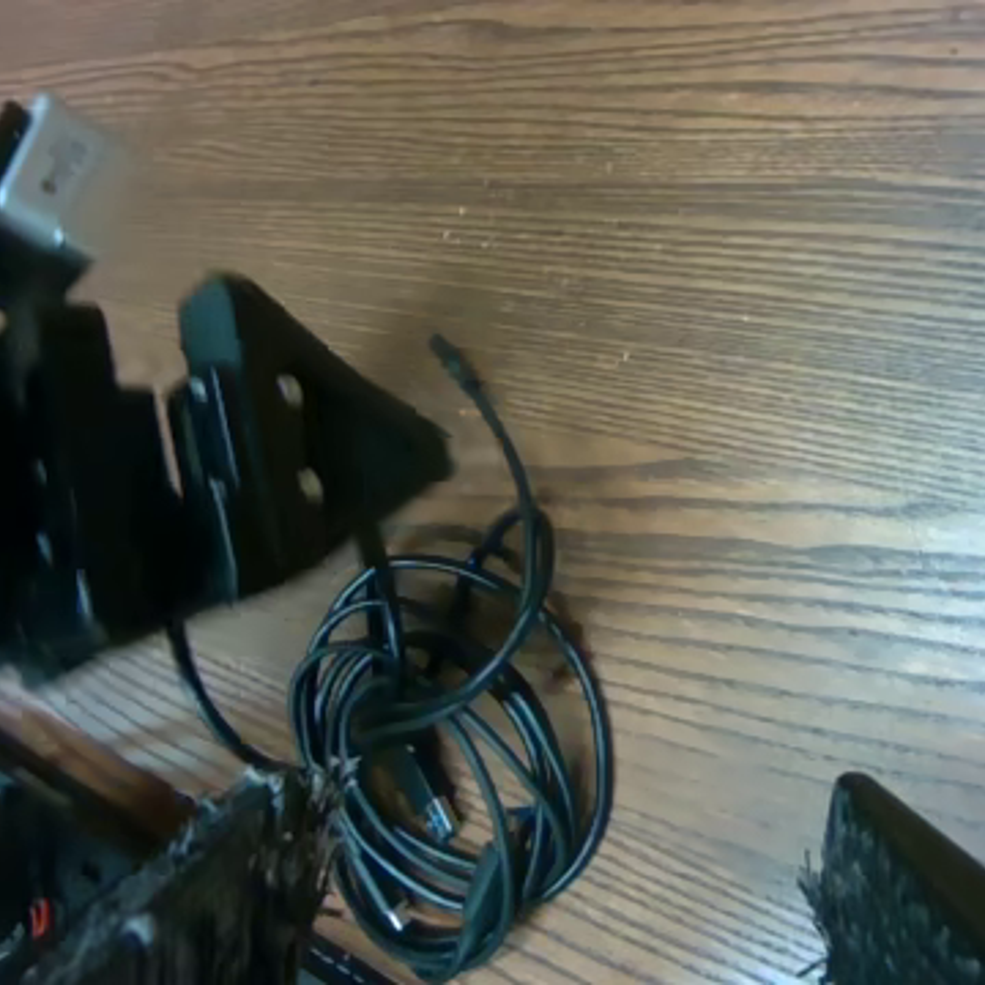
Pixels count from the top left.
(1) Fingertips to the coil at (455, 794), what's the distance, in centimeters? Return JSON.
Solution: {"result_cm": 23.7}
